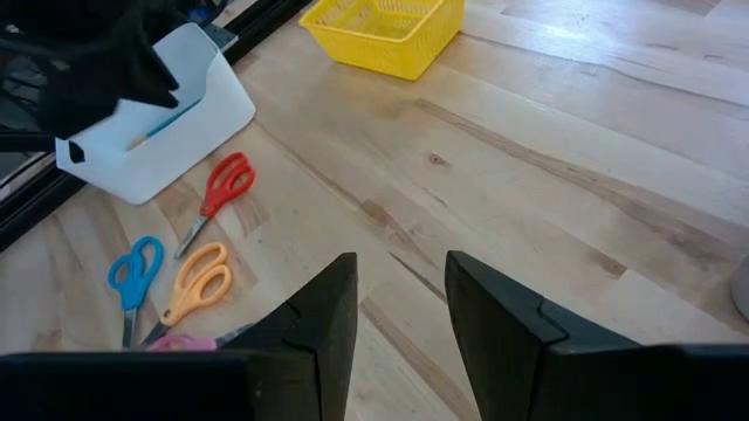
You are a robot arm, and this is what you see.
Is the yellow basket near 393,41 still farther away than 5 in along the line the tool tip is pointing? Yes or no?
yes
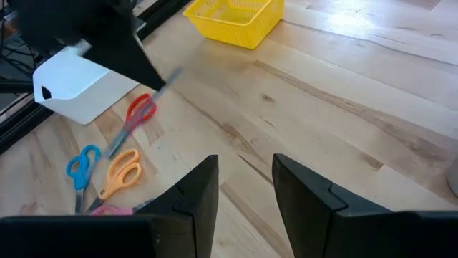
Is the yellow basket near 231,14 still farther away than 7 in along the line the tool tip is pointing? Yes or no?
yes
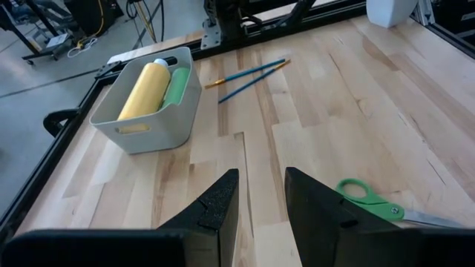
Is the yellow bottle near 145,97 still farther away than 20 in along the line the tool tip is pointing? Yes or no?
no
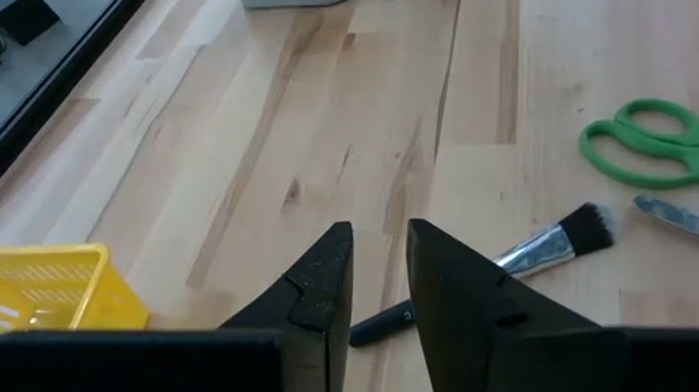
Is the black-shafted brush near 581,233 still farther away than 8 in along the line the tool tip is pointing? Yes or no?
no
